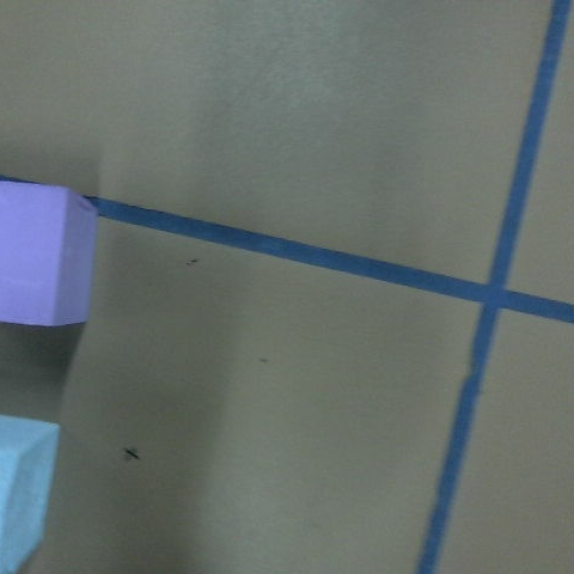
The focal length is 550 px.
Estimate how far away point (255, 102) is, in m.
0.294
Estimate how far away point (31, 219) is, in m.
0.234
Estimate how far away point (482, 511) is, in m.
0.290
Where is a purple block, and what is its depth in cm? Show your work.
Pixel: (7, 245)
Edge pixels: (0, 321), (14, 182)
Size in pixels = sqrt((14 - 0)^2 + (321 - 182)^2) = 140 px
True size: about 5.9 cm
Depth = focal length * true size / size in pixels = 550 * 5.9 / 140 = 23.2 cm
